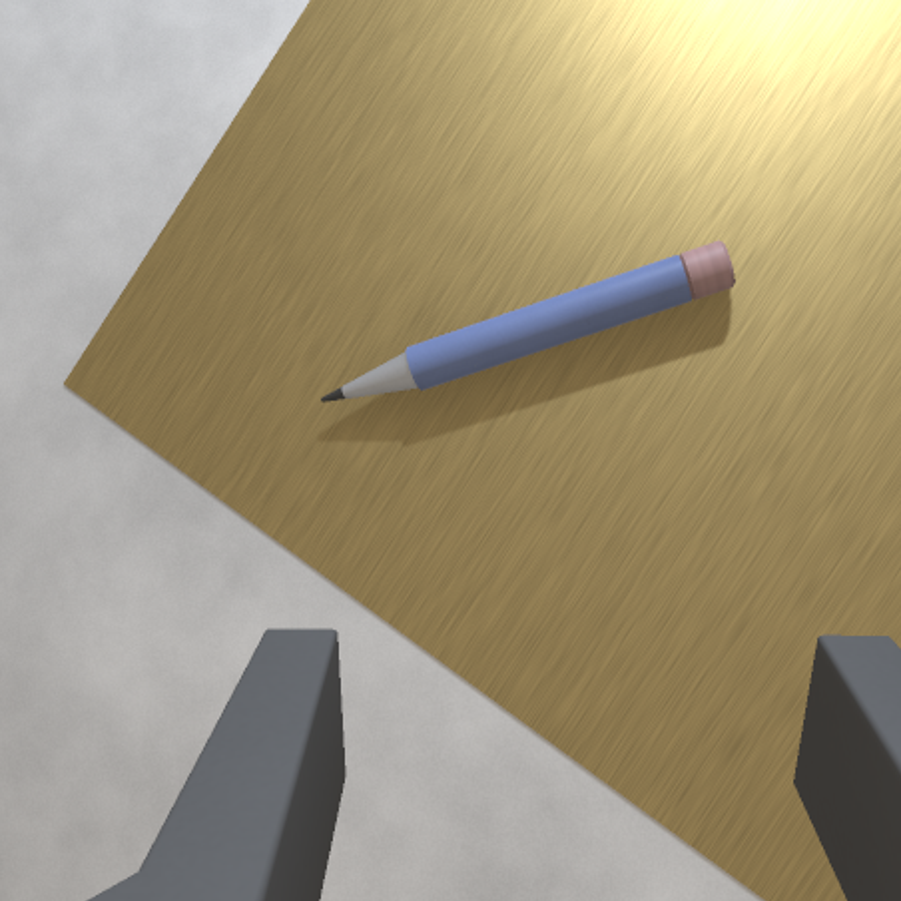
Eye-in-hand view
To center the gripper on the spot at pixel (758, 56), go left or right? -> Right, judging by the image.
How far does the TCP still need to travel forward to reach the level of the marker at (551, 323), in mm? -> 197 mm.
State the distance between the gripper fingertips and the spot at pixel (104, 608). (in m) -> Around 0.264 m, I'd say.
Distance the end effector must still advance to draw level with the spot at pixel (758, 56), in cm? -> Still 24.1 cm.
